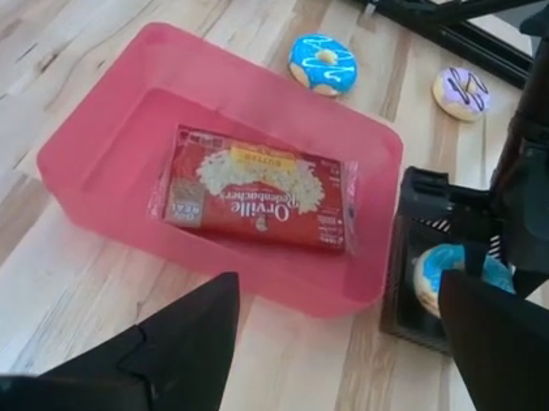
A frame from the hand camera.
Question: Which border of the image, left or right, is nearer to the red tray located at (102, 127)?
a) right b) left
Answer: b)

Question: If the gripper is at the image centre, which way, right or left, must it move in the image to reach the red tray located at (102, 127)?
a) left b) right
Answer: a)

